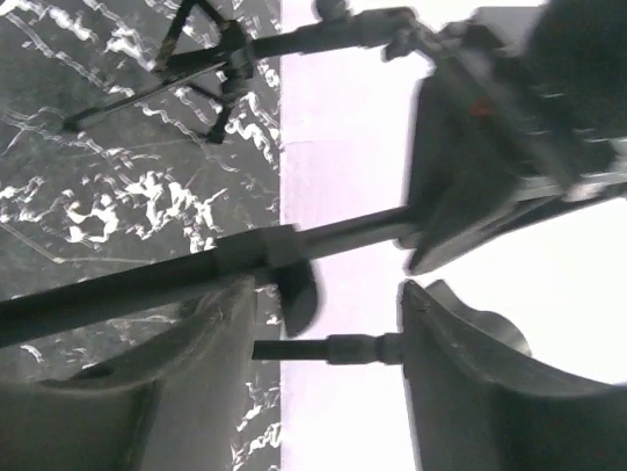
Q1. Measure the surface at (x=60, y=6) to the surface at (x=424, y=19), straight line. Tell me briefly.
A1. Looks like 48.6 cm.

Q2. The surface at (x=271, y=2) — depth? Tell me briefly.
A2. Around 63.3 cm.

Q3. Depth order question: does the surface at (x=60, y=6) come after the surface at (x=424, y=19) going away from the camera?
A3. no

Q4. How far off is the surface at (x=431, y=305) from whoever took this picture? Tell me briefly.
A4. Looks like 11.6 cm.

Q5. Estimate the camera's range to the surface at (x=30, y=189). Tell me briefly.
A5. About 24.4 cm from the camera.

